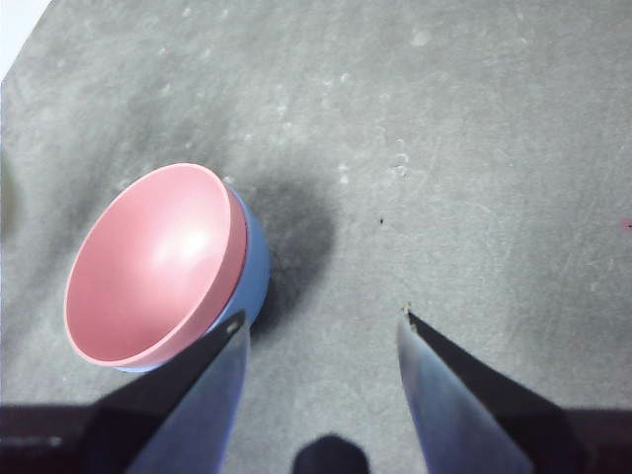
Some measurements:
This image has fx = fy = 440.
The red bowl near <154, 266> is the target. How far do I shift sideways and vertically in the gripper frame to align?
Left: 0.14 m, down: 0.09 m.
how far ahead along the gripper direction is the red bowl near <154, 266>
About 0.22 m.
